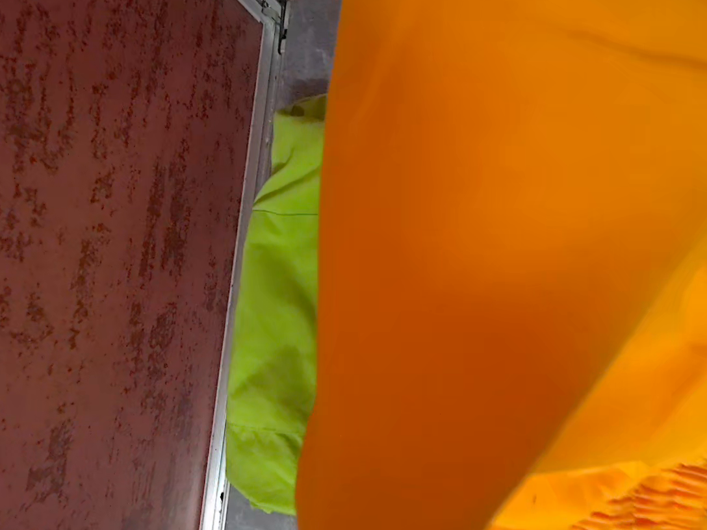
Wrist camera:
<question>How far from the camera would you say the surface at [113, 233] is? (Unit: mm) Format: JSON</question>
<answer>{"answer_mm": 283}</answer>
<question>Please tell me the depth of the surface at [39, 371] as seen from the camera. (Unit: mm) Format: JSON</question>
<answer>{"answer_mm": 248}</answer>
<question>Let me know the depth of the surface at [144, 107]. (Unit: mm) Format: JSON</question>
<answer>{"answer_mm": 294}</answer>
